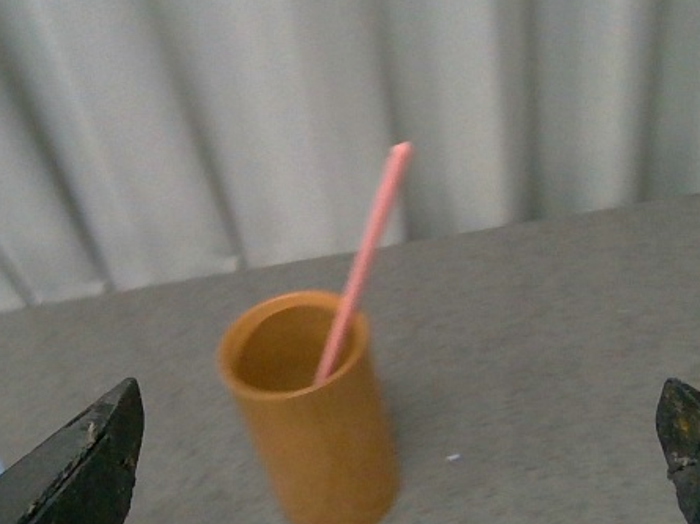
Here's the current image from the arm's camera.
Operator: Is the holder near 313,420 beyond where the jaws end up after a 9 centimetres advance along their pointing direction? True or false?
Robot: True
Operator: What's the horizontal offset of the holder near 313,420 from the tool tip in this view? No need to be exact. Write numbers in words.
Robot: Left: two centimetres
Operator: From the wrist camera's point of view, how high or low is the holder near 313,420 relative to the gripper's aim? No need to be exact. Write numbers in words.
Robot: Down: sixteen centimetres
